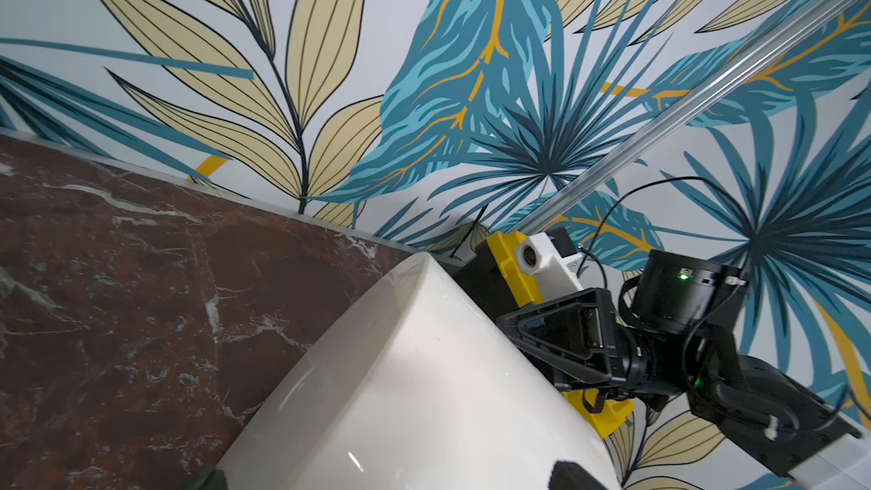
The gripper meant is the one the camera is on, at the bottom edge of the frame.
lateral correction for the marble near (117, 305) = left
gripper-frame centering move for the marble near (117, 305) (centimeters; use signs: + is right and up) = [-24.0, -6.4]
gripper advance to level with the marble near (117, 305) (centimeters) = 19.9
